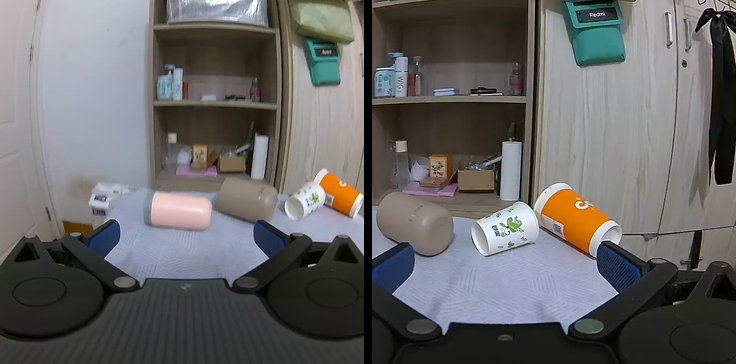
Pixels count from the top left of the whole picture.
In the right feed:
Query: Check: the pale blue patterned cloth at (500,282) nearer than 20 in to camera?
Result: Yes
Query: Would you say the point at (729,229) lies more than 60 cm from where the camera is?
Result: Yes
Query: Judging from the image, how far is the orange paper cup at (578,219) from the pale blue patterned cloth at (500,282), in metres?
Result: 0.153
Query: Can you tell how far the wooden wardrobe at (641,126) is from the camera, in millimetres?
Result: 731
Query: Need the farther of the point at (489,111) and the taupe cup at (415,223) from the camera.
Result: point at (489,111)
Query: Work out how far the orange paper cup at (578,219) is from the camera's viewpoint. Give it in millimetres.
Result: 425
